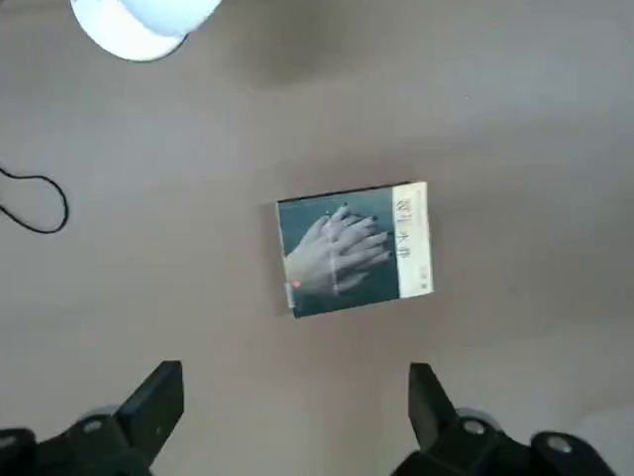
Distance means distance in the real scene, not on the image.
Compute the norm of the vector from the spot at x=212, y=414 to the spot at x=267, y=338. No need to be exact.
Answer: About 0.15 m.
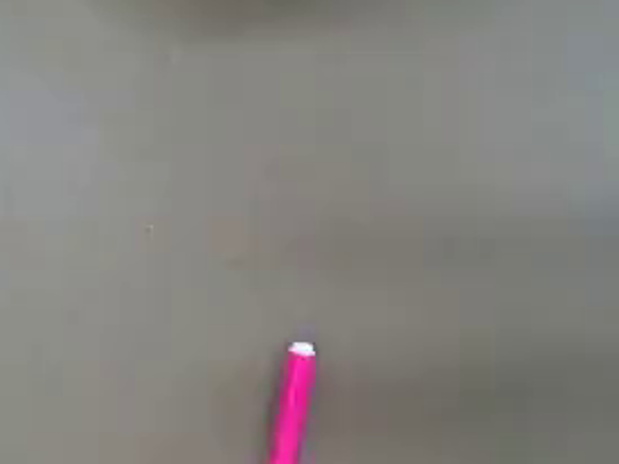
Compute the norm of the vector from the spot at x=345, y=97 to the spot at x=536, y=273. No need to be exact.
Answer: About 0.15 m.
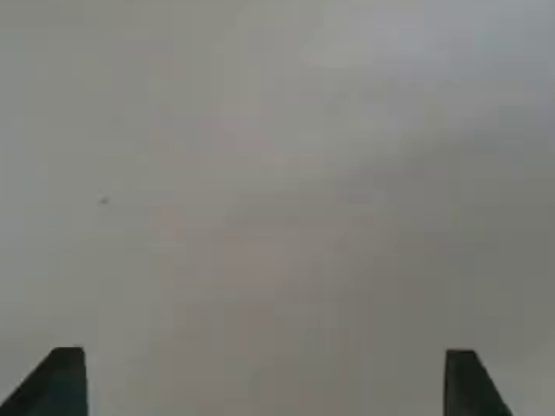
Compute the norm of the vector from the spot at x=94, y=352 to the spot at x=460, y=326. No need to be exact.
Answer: About 0.30 m.
